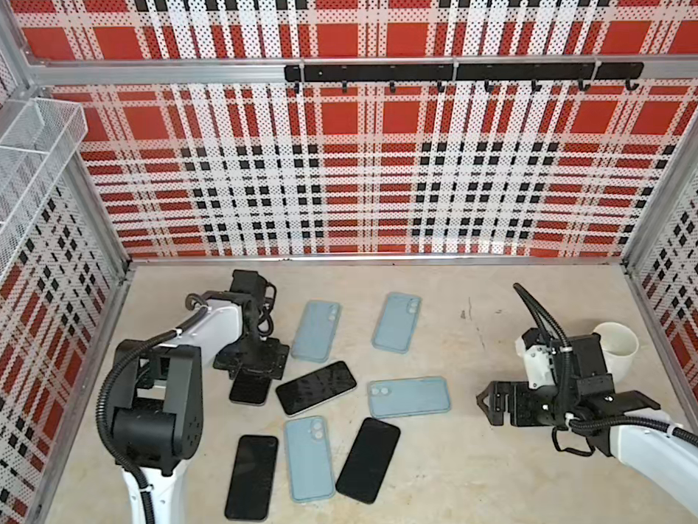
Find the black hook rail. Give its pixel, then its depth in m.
(586, 73), 0.896 m
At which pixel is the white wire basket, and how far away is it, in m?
(47, 152), 0.807 m
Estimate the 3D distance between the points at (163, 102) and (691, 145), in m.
0.981
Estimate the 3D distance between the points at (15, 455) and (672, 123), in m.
1.305
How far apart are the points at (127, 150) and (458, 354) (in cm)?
76.3
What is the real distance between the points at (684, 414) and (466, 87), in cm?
72.6
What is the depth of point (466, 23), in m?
0.871
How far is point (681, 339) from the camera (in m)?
1.104
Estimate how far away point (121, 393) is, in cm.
58.8
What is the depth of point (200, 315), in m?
0.697
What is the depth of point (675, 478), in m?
0.535
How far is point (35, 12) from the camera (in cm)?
85.4
